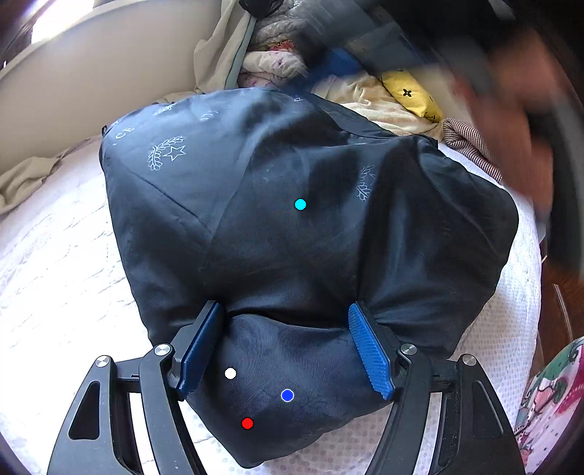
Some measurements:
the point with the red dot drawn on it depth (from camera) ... 7.7 centimetres.
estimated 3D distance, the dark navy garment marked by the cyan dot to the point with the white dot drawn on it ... 8.7 centimetres.
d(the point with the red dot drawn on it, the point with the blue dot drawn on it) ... 2.4 centimetres.
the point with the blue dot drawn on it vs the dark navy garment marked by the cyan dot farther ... The dark navy garment marked by the cyan dot.
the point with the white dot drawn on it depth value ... 8.8 centimetres.
